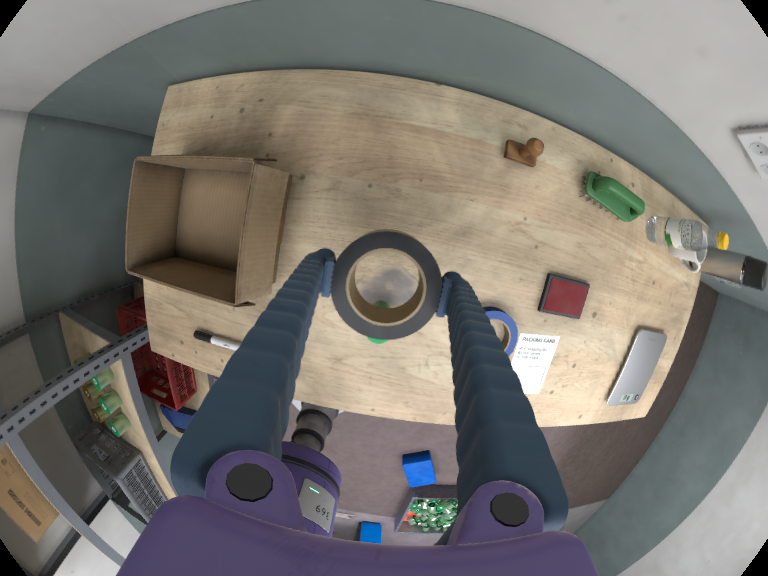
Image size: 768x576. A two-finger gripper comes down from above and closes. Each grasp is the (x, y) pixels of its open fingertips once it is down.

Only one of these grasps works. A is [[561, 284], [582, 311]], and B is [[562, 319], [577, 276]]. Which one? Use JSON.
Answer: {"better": "B", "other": "finger_hits_object"}

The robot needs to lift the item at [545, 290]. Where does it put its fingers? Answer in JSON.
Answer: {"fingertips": [[556, 318], [569, 274]]}

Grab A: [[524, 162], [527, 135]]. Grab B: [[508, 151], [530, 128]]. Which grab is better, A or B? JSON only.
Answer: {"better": "A", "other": "slips"}

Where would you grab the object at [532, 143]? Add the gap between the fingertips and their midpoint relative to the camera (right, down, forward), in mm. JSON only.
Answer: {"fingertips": [[512, 134], [544, 165]], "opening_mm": 73, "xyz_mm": [229, -219, 358]}

